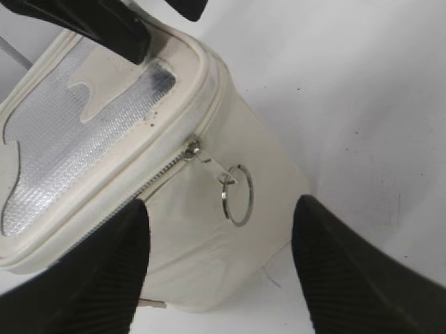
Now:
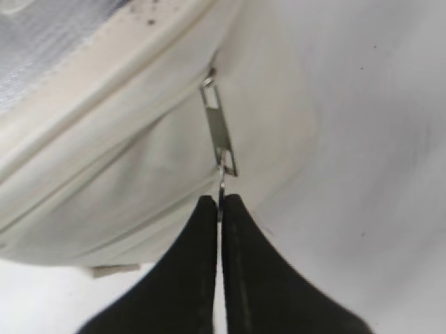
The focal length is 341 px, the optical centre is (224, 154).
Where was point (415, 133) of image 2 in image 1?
[385, 193]
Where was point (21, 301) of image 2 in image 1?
out of view
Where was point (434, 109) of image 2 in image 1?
[399, 173]
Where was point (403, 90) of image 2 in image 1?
[372, 158]
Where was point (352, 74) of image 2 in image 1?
[331, 148]
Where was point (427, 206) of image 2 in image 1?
[401, 255]
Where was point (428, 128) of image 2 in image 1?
[395, 188]
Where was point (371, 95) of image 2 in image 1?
[347, 164]
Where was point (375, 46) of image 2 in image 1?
[348, 126]
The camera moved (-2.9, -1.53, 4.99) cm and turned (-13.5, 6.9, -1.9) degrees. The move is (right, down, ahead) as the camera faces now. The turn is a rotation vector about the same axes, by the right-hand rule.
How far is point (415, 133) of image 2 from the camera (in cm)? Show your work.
Same point in image 1: (385, 193)
Lens distortion: small
Without the rotation = (385, 193) rotated by (13.5, -6.9, 1.9) degrees = (337, 117)
Shift in x = 337 - 415 = -78 px
Pixels from centre = 337 - 224 = 113 px
Depth = (focal length × move right - pixels from centre × move ahead) / shift = (341 × (-2.9) - 113 × 4.99) / (-78) = (-988.9 - 563.87) / (-78) = -1552.77 / (-78) = 19.9 cm
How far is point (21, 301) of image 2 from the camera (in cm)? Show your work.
Same point in image 1: out of view, so can't triangulate
Estimated depth ≈ 28.4 cm
